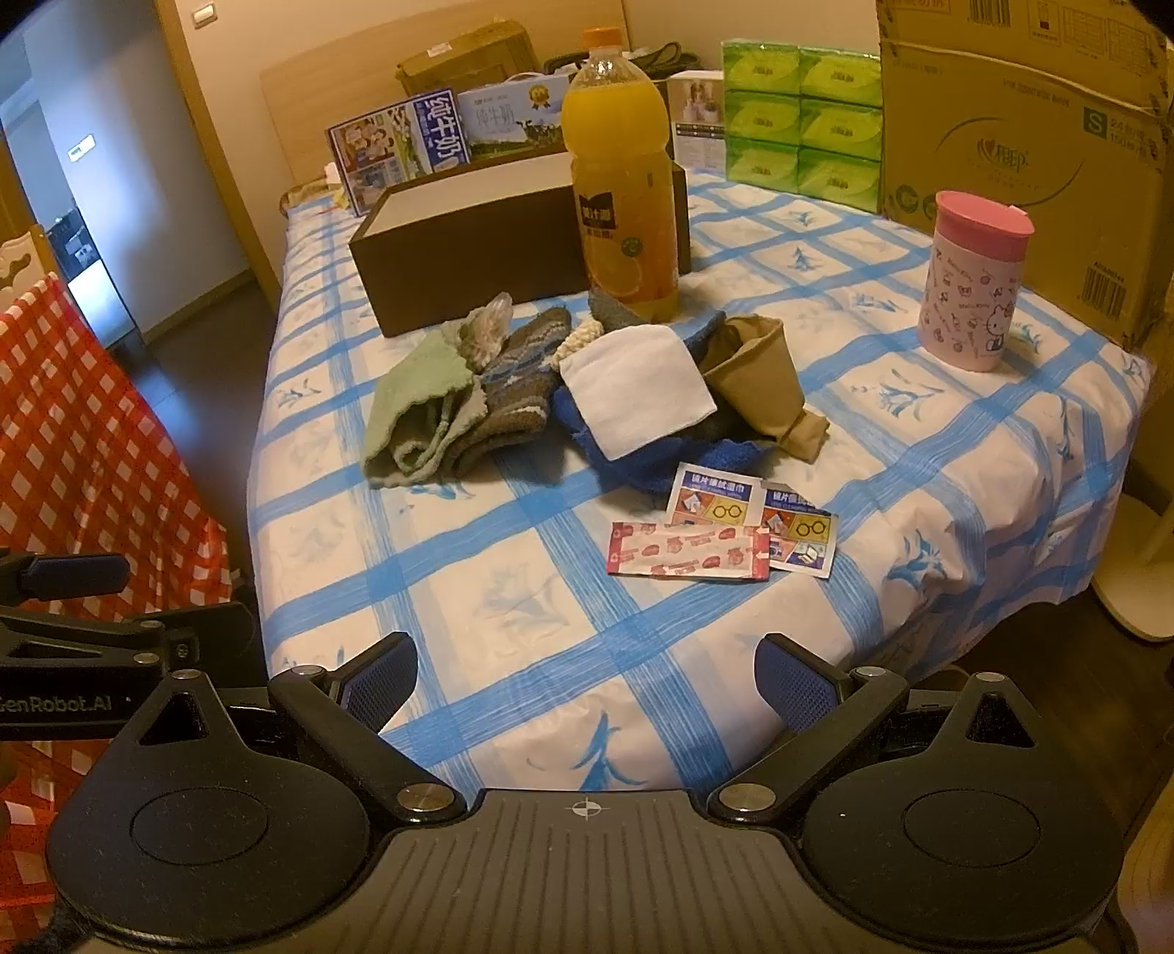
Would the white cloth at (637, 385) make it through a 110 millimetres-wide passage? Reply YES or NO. YES.
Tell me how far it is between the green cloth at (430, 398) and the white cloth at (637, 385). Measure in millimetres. Around 149 millimetres, point to point.
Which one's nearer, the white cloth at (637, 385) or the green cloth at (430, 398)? The white cloth is closer to the camera.
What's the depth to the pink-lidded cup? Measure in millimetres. 298 millimetres or so.
